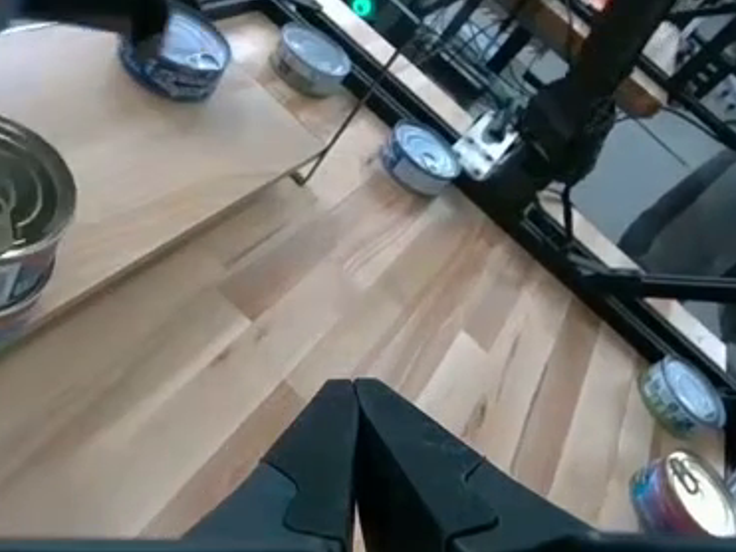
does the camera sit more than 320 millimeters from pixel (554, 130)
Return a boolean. True
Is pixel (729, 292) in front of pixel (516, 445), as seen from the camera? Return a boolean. False
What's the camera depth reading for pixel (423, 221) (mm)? Approximately 679 millimeters.
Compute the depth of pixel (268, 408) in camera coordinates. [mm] Approximately 426 millimeters.
